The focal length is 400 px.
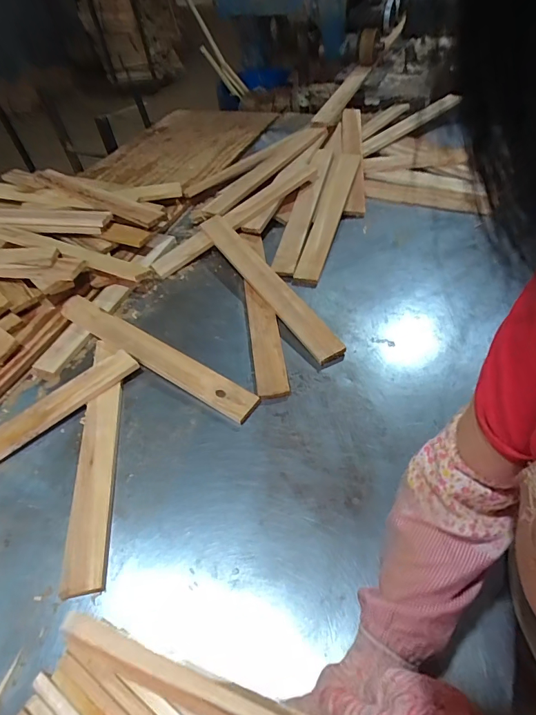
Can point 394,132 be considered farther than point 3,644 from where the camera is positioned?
Yes

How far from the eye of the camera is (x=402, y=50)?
3.966 feet

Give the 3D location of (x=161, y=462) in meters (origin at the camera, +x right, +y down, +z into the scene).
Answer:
(-0.182, 0.178, 0.680)

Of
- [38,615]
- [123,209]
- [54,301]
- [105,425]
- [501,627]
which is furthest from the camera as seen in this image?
[123,209]

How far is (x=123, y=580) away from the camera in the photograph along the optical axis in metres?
0.563

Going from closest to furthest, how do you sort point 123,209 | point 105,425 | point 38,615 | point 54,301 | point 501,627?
1. point 501,627
2. point 38,615
3. point 105,425
4. point 54,301
5. point 123,209

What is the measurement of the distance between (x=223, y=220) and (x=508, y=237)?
26.31 inches

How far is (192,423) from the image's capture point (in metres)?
0.722

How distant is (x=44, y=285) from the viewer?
90.2cm

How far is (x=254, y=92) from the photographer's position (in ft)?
4.565

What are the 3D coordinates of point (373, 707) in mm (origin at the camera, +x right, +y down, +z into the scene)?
(84, 278, 317)

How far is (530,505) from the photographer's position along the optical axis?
26.7 centimetres

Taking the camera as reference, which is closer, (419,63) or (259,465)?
(259,465)

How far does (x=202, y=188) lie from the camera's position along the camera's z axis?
3.744ft

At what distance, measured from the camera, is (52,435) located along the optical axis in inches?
28.16

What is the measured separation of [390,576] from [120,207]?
3.369 ft

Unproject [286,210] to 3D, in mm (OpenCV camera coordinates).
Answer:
(48, -377, 1032)

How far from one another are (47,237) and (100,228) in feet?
0.446

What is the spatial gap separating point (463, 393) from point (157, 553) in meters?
0.558

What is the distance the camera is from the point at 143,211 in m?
1.012

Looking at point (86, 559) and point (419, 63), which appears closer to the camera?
point (86, 559)

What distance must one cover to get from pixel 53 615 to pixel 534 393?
63.2 cm

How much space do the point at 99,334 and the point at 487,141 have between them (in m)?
1.263
